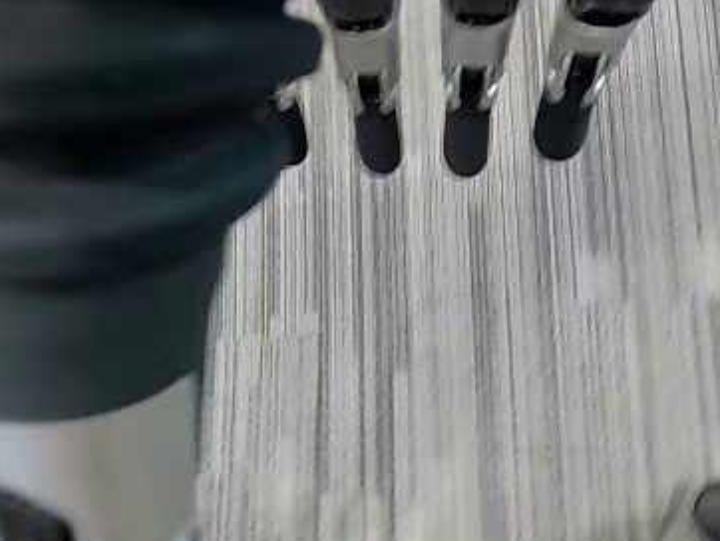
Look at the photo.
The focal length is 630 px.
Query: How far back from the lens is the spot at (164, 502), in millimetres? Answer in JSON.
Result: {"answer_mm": 76}
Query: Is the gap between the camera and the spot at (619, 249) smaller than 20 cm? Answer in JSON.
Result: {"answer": false}
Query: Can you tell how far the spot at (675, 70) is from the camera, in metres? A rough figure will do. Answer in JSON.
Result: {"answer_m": 0.58}
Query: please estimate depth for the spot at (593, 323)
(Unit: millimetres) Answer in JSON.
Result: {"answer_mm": 565}
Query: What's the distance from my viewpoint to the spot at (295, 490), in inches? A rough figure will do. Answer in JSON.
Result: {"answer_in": 26}
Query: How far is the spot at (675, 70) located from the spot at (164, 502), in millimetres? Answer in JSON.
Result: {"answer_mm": 632}
